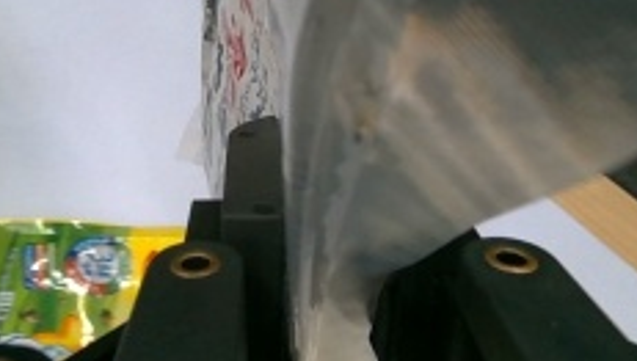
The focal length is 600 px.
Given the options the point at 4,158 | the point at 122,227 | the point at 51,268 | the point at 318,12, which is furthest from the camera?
the point at 4,158

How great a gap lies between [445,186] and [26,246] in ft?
1.180

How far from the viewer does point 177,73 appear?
50.2 cm

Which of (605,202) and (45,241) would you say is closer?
(45,241)

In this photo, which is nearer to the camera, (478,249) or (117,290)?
(478,249)

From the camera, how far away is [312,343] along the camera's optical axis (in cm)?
8.4

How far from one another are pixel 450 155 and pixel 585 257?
42.4cm

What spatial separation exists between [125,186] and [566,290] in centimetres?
39.7

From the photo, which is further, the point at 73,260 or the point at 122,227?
the point at 122,227

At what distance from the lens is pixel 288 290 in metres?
0.084

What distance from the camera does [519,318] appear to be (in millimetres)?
65

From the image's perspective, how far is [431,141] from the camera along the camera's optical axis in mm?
68

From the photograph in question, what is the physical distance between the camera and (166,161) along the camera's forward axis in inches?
17.64

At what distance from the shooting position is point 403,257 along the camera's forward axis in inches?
3.11

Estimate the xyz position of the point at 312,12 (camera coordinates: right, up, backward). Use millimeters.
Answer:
(-1, 18, -64)

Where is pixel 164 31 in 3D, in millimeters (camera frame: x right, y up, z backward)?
(-141, 136, -528)

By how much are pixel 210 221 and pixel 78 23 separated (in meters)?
0.496

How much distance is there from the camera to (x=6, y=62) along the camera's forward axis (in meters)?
0.481

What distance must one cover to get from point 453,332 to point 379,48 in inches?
1.52

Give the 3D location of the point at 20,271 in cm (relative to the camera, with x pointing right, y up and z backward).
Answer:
(-18.1, -5.5, -35.6)

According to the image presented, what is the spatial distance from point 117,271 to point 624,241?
14.38 inches

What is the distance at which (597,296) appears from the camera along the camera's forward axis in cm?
43.5

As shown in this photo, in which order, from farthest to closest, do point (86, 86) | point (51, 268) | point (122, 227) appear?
point (86, 86) → point (122, 227) → point (51, 268)
